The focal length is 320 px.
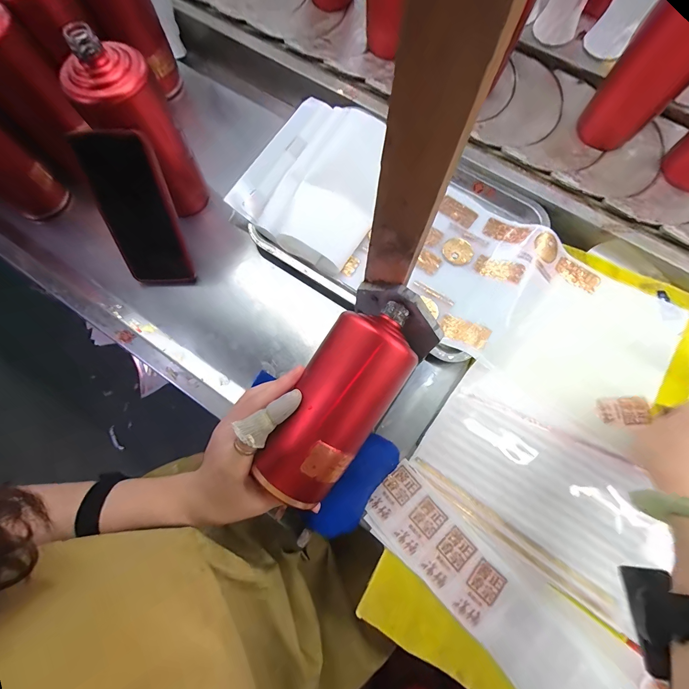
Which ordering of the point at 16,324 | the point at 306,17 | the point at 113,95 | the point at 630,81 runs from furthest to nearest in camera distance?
the point at 16,324 → the point at 306,17 → the point at 630,81 → the point at 113,95

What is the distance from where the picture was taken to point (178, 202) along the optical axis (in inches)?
17.16

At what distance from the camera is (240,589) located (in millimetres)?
307

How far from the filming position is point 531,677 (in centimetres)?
30.8

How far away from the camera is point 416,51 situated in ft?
0.434

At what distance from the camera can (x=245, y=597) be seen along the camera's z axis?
309 millimetres

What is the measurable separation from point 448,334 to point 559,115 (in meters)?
0.383

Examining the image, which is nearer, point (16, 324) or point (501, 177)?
point (501, 177)

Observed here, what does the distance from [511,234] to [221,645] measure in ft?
1.703

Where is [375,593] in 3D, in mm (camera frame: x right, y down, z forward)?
(32, 252, 328)

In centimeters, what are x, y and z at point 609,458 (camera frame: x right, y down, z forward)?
(29.7, 12.8, 36.2)

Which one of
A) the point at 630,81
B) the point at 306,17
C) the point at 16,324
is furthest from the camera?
the point at 16,324

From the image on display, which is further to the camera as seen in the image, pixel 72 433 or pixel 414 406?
pixel 72 433

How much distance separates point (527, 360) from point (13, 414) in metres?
1.513

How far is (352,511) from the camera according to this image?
1.056ft

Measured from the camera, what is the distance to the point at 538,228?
0.435 m

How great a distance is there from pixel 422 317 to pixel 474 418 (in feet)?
0.522

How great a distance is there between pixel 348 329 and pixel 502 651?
34.7 cm

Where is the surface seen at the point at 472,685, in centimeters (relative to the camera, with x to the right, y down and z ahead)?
(12.2, 32.4, 30.7)

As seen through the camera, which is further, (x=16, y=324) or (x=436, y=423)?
(x=16, y=324)

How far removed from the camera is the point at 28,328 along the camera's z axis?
97.8 centimetres

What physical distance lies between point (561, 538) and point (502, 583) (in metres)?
0.081

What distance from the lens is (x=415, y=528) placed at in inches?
13.63
